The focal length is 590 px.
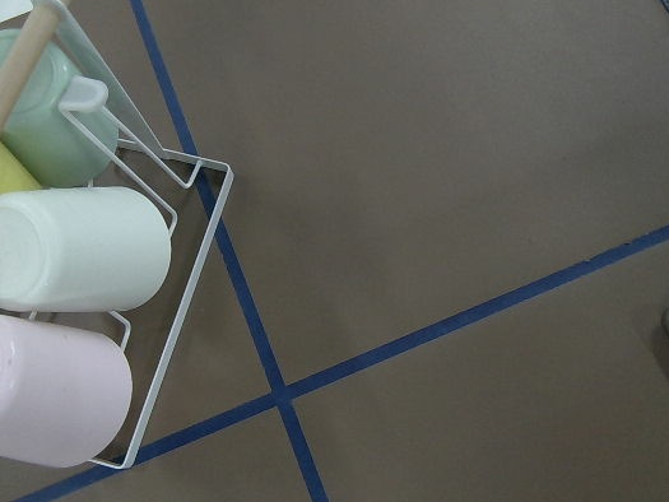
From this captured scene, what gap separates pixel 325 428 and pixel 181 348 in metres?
0.117

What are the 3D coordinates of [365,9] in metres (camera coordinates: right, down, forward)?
(0.026, -0.204, 0.503)

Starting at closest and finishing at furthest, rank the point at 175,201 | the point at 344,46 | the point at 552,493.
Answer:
the point at 552,493
the point at 175,201
the point at 344,46

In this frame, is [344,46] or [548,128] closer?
[548,128]

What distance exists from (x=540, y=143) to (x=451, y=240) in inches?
4.12

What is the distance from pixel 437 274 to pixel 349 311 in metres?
0.068

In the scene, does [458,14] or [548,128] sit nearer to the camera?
[548,128]

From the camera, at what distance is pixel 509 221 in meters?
0.435

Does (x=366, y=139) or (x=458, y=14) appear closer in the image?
(x=366, y=139)

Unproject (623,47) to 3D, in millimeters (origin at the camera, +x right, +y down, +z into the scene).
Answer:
(230, -162, 475)

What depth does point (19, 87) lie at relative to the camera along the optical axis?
301mm

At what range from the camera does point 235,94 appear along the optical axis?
0.484 m

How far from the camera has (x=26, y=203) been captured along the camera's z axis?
0.923 feet

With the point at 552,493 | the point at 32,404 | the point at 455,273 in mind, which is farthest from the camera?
the point at 455,273

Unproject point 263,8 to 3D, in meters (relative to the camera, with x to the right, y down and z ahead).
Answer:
(-0.061, -0.208, 0.511)

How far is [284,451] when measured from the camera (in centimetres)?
39.3

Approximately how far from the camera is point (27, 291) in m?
0.280

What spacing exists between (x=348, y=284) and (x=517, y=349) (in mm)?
125

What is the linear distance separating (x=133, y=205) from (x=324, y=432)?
0.629ft

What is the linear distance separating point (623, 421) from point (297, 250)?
0.248 metres

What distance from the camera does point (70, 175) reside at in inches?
14.32

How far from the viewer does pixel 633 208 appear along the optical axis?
0.432 meters

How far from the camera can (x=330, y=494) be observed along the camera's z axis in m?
0.382
